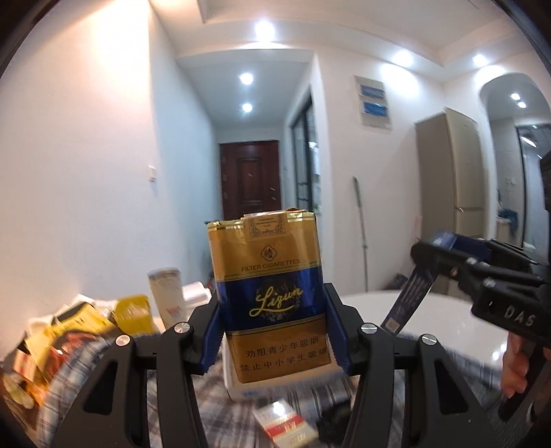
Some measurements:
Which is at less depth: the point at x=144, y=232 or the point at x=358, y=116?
The point at x=144, y=232.
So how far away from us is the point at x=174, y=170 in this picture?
1.60 meters.
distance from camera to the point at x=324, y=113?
1.49 meters.
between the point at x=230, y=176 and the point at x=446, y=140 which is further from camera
The point at x=230, y=176.
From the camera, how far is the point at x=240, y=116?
3.21 meters.
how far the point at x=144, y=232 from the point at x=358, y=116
1.79 meters.
